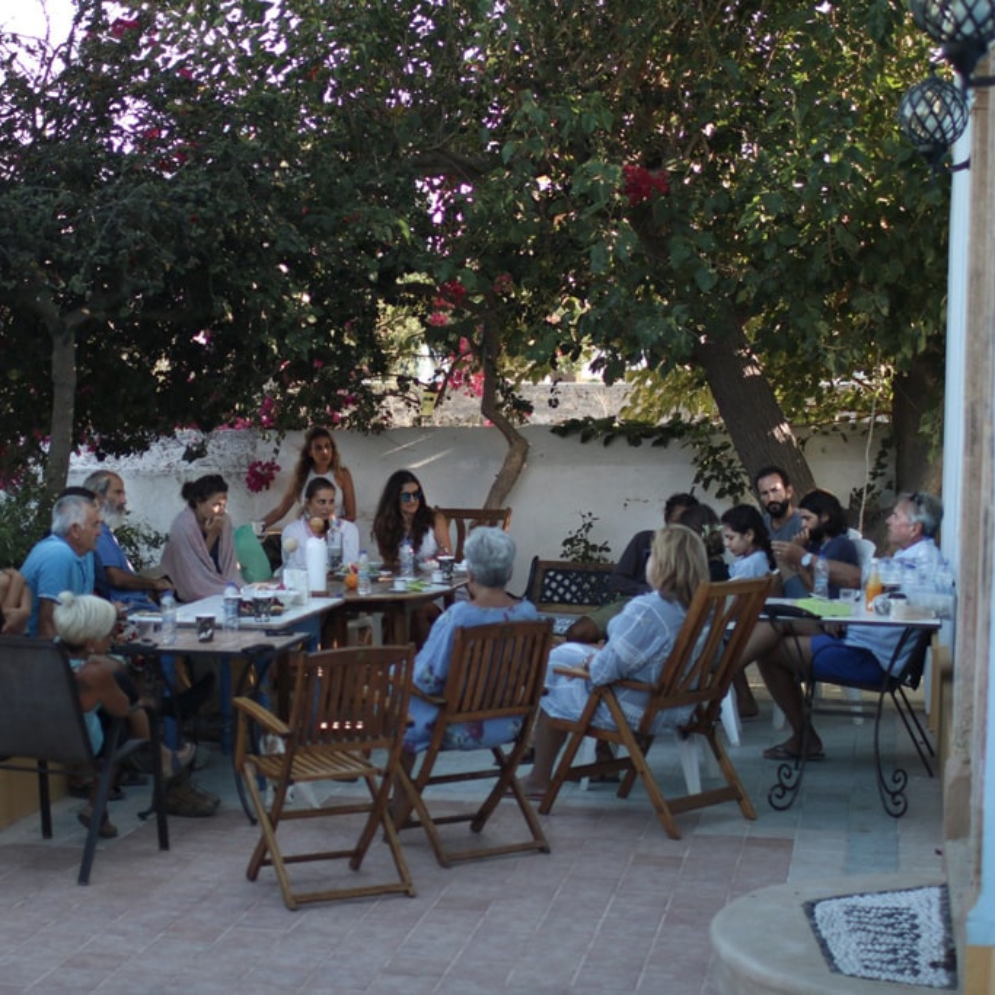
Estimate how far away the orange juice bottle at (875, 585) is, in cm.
730.1
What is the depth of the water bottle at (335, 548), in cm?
936.7
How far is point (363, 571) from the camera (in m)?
8.86
